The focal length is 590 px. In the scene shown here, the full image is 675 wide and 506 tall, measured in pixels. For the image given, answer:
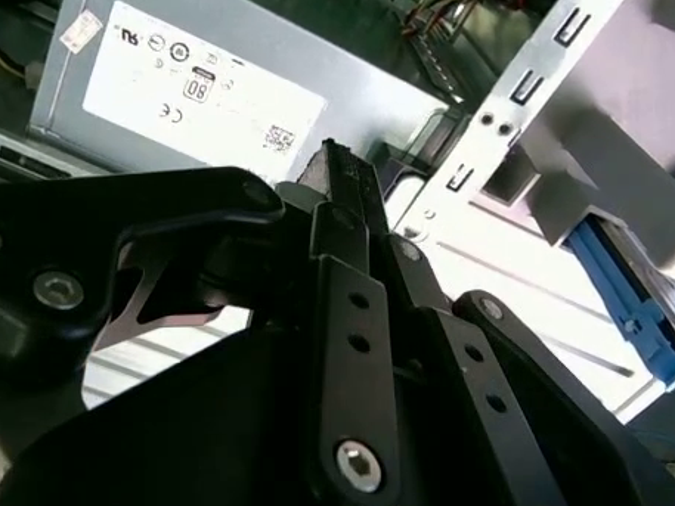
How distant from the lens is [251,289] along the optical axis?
110 mm

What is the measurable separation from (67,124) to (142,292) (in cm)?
13.6

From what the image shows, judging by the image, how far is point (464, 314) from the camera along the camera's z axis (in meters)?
0.118

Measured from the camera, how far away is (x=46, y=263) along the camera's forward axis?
74 millimetres

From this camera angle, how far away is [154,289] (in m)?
0.103

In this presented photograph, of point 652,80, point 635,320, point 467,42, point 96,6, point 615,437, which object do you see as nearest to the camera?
point 615,437

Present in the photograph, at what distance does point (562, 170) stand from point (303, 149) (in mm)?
243

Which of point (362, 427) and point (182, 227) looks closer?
point (362, 427)

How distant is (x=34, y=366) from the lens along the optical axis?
6.9cm

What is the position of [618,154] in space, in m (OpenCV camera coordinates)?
(0.157, -0.056, 0.334)

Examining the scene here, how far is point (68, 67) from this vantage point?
0.192 meters

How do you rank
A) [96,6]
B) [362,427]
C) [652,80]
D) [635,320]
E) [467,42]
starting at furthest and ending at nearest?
1. [652,80]
2. [635,320]
3. [467,42]
4. [96,6]
5. [362,427]

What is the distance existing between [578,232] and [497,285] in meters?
0.097

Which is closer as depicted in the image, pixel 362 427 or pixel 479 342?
pixel 362 427

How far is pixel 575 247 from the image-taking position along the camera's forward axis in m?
0.372

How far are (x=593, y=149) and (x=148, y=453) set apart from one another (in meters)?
0.352

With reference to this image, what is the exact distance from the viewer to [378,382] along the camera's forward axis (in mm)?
79

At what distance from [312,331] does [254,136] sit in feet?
0.460

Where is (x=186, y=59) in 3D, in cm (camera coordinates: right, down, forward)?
(-5.1, -6.6, 19.3)

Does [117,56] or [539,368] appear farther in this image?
[117,56]

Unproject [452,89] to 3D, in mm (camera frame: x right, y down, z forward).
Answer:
(44, -63, 223)

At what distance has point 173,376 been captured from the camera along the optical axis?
74 millimetres

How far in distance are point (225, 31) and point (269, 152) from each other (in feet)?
0.152
